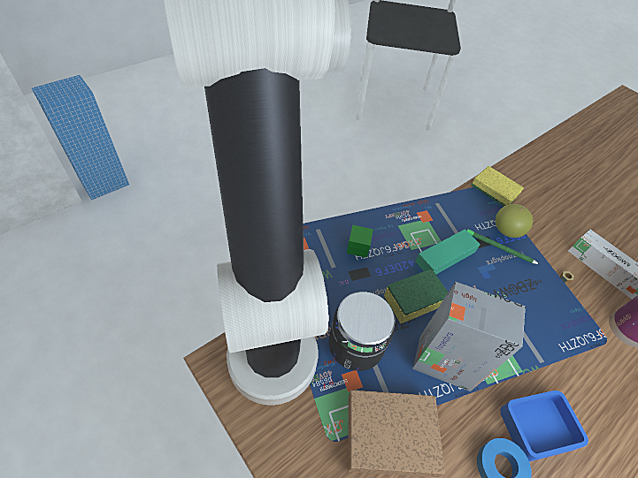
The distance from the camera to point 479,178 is eighty-eight centimetres.
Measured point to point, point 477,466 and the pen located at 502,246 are thirty-nine centimetres apart.
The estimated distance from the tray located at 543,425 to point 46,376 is one hundred forty-one centimetres.
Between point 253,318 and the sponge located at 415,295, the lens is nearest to point 253,318.
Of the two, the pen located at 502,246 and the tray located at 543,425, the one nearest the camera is the tray.
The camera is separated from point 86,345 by one hundred forty-one centimetres.
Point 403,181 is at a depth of two hundred centimetres.
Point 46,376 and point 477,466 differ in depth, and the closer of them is point 477,466.
